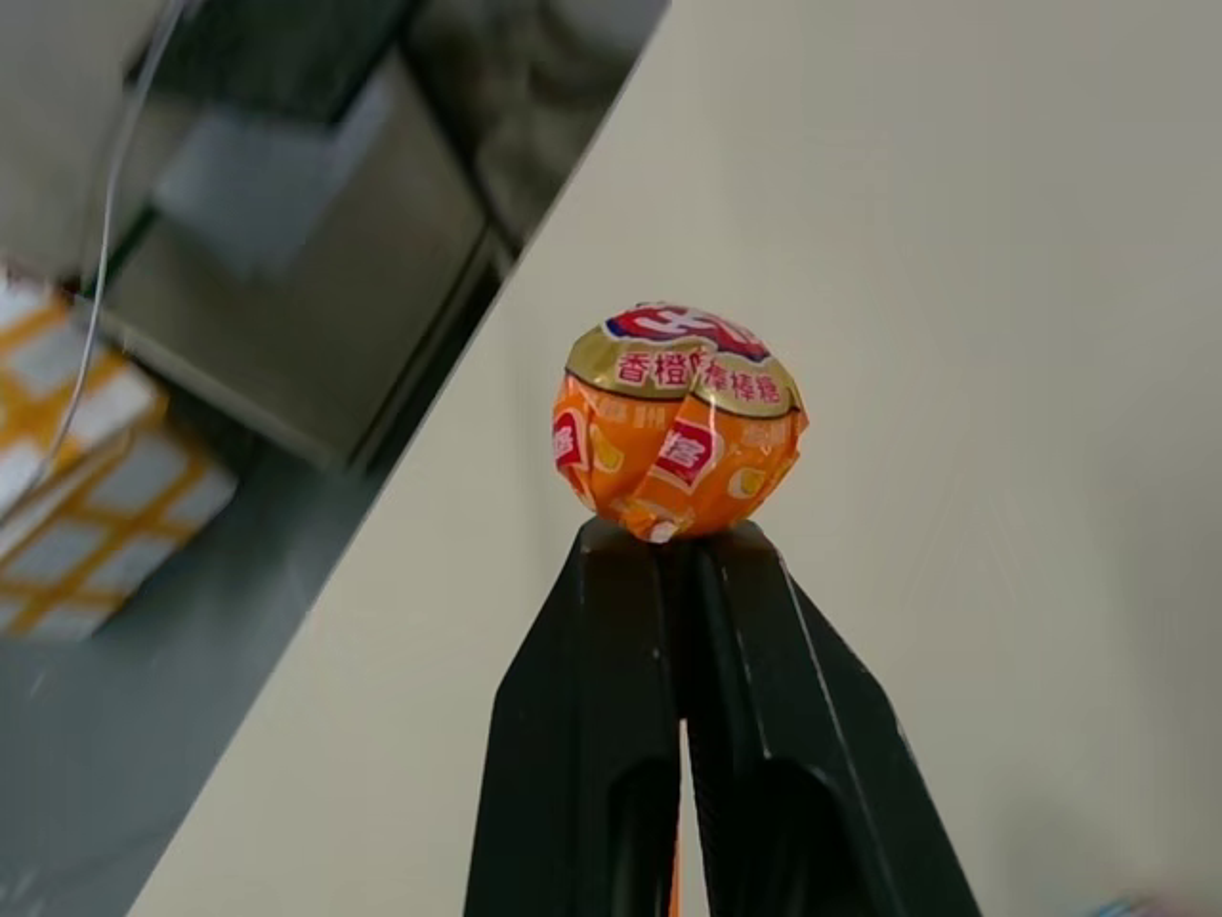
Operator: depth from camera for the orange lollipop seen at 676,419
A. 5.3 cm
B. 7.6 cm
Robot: B
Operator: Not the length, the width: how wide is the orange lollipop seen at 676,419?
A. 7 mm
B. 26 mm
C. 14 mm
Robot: B
